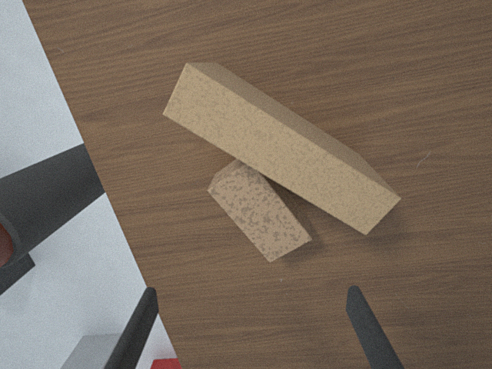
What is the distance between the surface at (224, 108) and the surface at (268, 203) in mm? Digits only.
102
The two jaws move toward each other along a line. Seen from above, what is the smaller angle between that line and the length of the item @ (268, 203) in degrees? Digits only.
53
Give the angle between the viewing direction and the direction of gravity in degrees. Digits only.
24
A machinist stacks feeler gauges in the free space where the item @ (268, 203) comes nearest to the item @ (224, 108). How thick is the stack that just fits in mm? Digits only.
13
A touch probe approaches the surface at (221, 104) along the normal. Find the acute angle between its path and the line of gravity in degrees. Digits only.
0
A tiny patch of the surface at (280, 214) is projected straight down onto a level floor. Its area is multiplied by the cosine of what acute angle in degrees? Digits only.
0
